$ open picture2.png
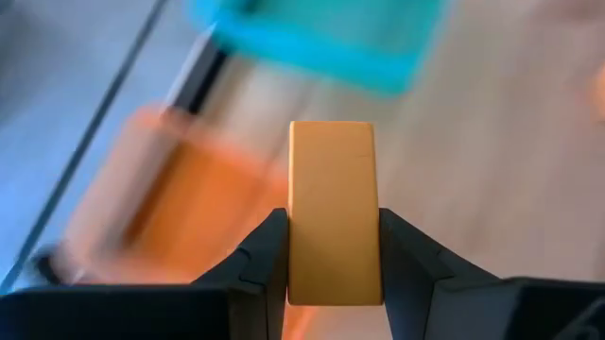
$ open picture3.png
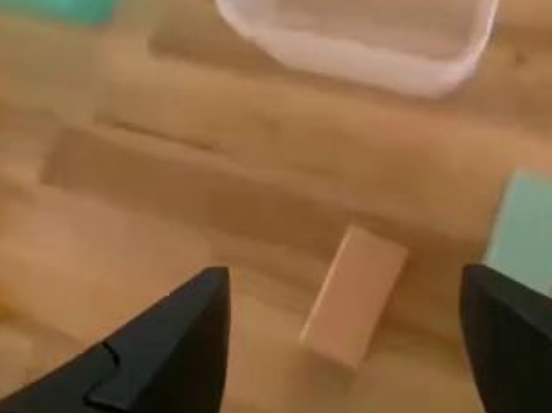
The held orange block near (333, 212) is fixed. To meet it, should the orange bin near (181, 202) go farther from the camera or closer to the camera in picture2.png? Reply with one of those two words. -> closer
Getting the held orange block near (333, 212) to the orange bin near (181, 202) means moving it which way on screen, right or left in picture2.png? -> left
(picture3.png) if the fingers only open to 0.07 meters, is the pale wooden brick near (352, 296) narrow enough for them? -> yes
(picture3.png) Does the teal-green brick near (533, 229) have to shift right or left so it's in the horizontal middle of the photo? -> left
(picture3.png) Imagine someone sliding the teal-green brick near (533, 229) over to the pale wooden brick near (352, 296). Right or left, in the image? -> left
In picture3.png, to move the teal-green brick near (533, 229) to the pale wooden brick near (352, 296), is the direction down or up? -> down
